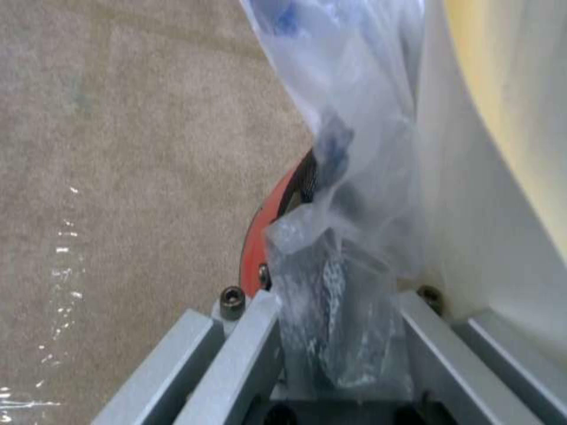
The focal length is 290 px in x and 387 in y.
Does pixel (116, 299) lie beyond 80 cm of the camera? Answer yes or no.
no
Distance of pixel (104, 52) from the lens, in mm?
607
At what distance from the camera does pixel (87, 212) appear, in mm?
461
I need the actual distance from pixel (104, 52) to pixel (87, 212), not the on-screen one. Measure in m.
0.301
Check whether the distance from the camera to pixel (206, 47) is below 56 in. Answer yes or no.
yes
